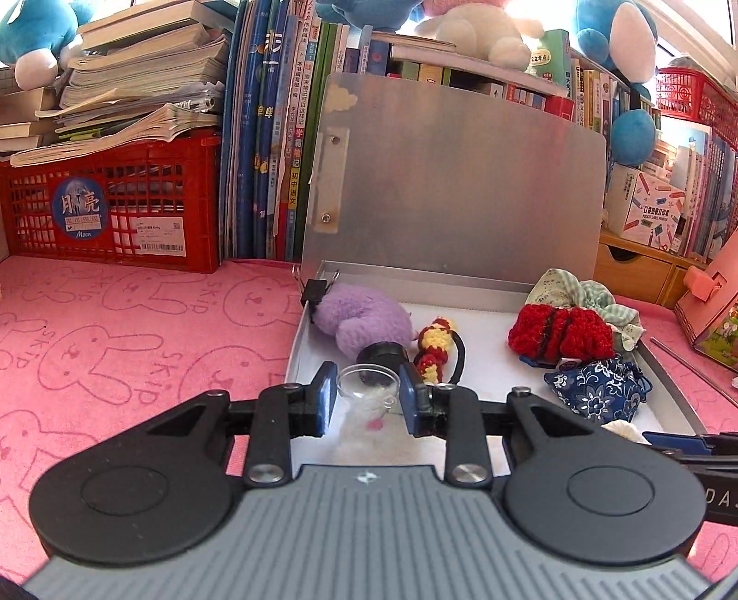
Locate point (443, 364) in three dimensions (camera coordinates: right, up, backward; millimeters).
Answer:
(52, -51, -233)

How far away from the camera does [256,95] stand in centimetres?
27.3

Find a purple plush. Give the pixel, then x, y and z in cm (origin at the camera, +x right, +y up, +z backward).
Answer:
[364, 318], at (-0.3, -1.8, -23.0)

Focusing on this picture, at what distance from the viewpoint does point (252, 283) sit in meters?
0.315

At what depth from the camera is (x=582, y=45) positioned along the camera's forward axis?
0.298 meters

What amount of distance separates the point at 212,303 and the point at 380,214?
17.1cm

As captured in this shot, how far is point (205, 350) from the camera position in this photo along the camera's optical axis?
225 mm

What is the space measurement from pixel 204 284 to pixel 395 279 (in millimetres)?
181

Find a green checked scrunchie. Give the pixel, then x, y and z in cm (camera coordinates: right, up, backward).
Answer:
(595, 295), at (21.9, -0.5, -28.4)

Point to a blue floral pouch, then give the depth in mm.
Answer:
(595, 387), 195 mm

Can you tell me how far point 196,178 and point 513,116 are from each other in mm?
317

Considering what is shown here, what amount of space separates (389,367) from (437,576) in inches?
6.47

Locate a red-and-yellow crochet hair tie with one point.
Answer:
(436, 346)

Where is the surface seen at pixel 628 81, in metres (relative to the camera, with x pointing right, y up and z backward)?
(0.376, 0.302, -0.321)

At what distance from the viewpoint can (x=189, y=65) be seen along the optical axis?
0.227 metres

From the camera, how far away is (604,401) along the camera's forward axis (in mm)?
186

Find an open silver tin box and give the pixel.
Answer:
(669,392)

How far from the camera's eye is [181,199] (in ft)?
0.958

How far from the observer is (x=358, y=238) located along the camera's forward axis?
1.034 feet

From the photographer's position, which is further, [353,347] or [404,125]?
[404,125]

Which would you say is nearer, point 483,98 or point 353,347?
point 353,347

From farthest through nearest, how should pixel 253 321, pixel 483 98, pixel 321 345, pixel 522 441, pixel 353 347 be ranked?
pixel 483 98, pixel 253 321, pixel 321 345, pixel 353 347, pixel 522 441

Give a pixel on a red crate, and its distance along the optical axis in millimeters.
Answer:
(110, 203), 288 millimeters
